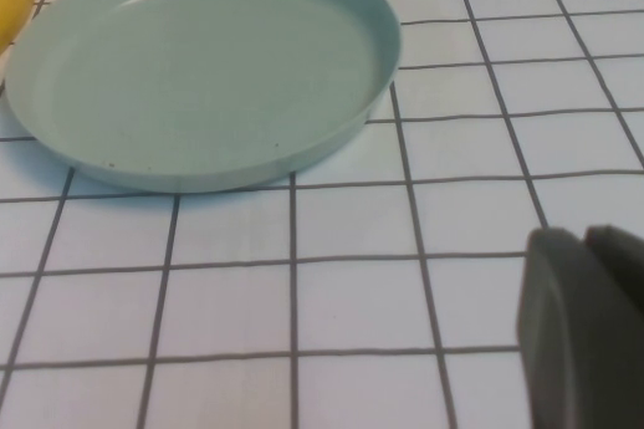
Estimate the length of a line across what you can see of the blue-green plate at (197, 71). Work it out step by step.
Real size ≈ 19.2 cm
Edges: (6, 81), (397, 60)
Size in pixels = √((397 − 6)² + (81 − 60)²) = 392 px
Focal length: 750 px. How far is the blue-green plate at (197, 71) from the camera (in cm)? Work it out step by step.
Depth = focal length × real size / size in pixels = 750 × 19.2 / 392 = 36.7 cm
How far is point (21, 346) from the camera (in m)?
0.27
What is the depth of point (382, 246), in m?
0.30
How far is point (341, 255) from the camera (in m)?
0.30
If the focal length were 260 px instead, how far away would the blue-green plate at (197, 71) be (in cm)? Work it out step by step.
Depth = focal length × real size / size in pixels = 260 × 19.2 / 392 = 12.7 cm
